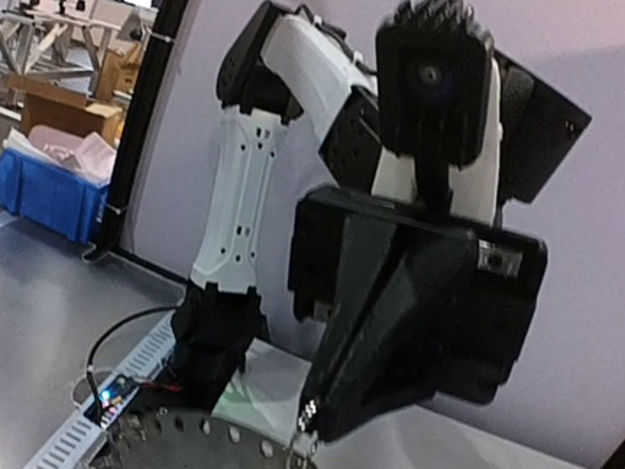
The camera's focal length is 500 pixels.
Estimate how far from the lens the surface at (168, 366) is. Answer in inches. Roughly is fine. 23in
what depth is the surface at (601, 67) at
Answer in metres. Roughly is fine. 0.59m
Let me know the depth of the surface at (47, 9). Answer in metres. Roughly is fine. 3.54m
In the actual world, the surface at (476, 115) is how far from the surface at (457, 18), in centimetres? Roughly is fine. 3cm
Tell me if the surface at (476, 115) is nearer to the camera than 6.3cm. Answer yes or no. No
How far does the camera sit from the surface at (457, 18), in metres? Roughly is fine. 0.14m
